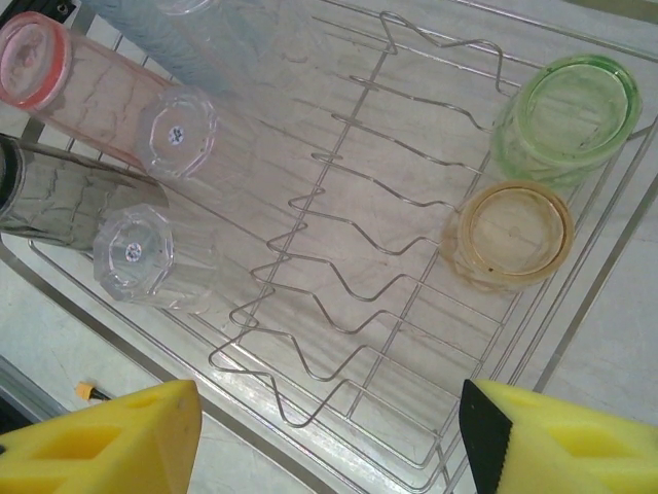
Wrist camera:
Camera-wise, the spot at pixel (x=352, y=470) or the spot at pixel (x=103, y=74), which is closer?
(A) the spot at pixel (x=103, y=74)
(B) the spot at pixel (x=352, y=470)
(A)
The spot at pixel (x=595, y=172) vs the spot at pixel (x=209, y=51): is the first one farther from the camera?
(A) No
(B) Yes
(B)
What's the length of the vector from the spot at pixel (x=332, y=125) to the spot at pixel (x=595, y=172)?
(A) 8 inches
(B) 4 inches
(A)
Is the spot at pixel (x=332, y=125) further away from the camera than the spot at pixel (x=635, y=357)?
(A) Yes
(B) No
(A)
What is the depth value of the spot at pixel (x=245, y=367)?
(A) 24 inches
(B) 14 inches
(B)
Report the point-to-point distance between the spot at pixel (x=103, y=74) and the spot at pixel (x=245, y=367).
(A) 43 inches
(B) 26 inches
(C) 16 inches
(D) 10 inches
(D)
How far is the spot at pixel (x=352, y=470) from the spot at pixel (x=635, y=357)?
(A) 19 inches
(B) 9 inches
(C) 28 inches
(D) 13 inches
(B)
